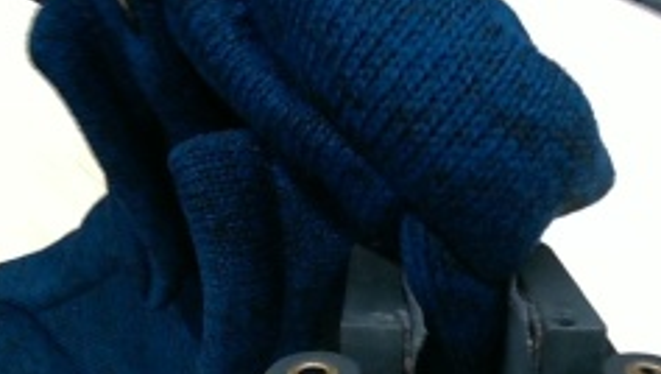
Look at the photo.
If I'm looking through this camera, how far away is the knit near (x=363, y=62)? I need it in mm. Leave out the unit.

80

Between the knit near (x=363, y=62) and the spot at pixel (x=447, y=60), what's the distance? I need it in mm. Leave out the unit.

11

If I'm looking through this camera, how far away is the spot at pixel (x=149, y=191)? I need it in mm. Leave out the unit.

154

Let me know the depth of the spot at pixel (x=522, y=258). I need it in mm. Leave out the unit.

83

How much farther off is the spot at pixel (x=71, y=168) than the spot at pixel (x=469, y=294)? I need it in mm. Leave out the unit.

234

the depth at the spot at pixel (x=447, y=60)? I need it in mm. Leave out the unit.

77

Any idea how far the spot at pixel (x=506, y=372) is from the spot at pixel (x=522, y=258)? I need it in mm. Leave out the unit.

17

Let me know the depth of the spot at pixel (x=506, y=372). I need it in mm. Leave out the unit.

84

